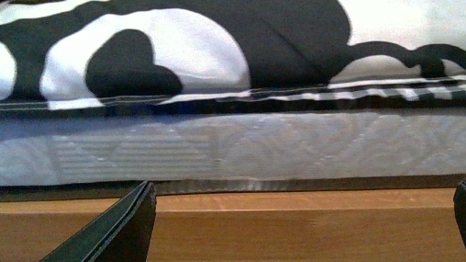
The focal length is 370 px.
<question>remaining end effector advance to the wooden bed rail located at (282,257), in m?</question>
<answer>0.10 m</answer>
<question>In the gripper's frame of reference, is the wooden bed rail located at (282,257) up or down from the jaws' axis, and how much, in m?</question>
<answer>Down by 0.16 m</answer>
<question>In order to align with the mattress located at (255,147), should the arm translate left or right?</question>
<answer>Left</answer>
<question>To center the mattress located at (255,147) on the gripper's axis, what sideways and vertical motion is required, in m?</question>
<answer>Left by 0.02 m, down by 0.07 m</answer>
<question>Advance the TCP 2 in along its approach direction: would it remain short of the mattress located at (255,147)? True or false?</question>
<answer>True</answer>
